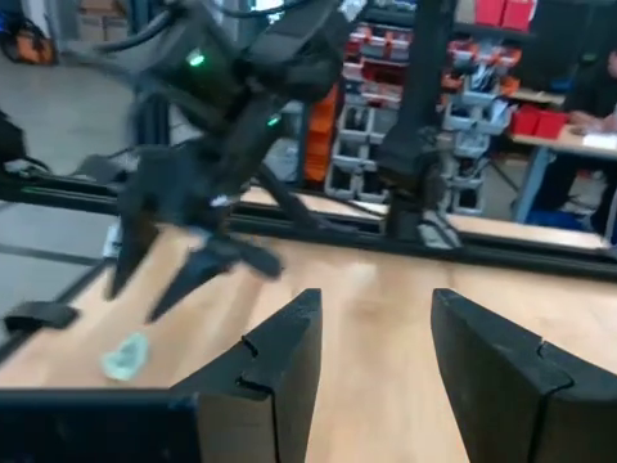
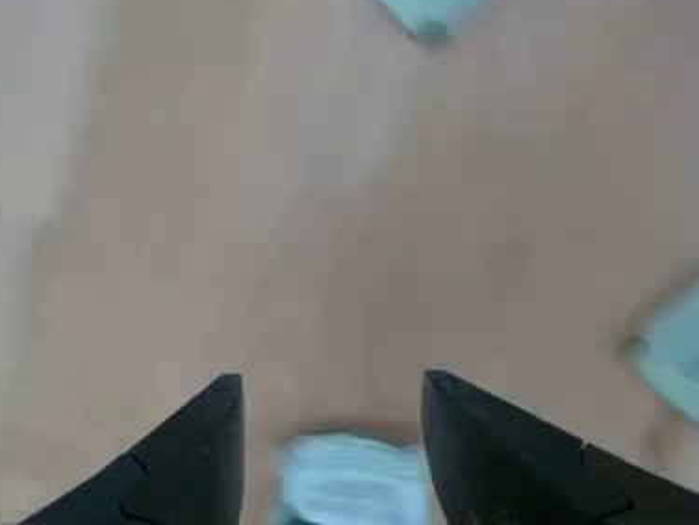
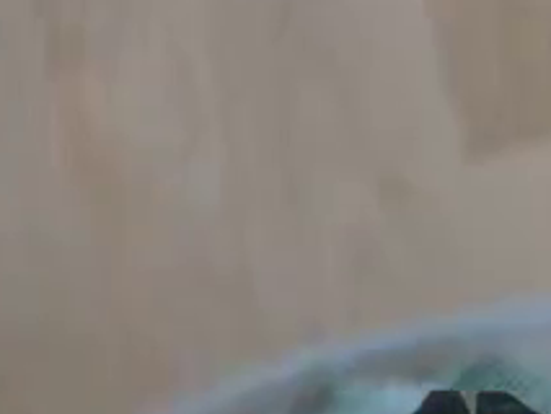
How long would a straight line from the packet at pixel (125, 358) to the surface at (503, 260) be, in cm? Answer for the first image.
49.4 centimetres

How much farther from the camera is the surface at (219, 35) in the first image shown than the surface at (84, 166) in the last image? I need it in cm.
11.6 centimetres

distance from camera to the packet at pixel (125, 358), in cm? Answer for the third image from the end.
37.0 centimetres

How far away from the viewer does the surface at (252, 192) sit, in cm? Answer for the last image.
19.8 centimetres

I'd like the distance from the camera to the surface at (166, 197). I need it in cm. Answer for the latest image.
19.5 centimetres

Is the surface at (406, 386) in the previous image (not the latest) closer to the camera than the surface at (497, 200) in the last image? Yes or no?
Yes

